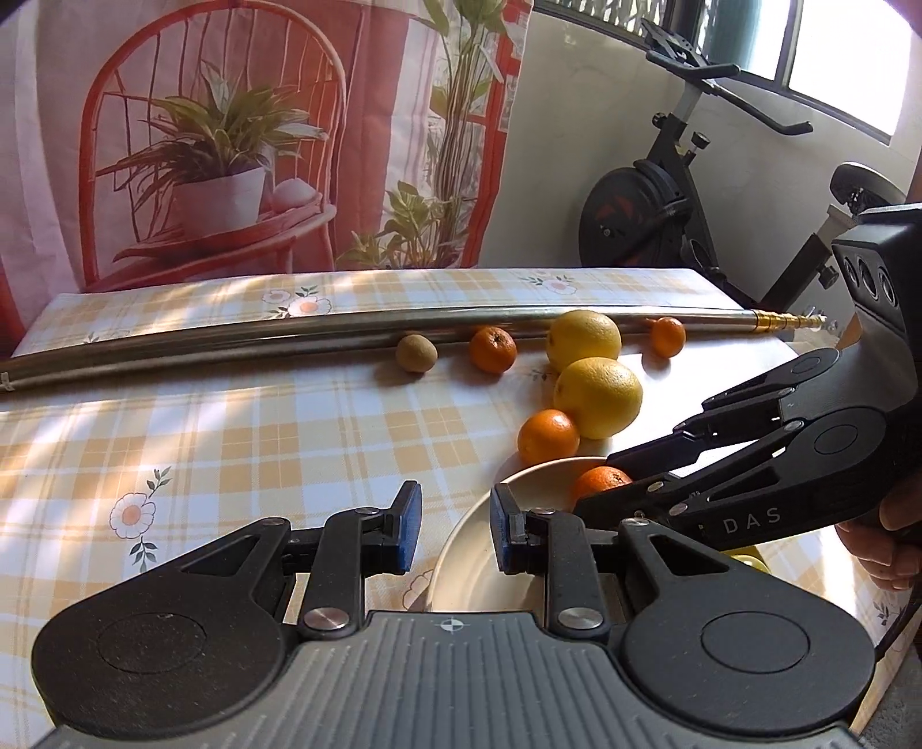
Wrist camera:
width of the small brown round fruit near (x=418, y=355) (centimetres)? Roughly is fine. approximately 3 centimetres
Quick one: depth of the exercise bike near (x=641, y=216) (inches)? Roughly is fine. approximately 44 inches
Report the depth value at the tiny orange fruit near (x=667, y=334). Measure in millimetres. approximately 361 millimetres
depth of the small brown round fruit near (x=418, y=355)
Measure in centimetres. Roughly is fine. approximately 29 centimetres
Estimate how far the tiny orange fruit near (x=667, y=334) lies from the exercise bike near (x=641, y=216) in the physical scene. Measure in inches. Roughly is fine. approximately 38 inches
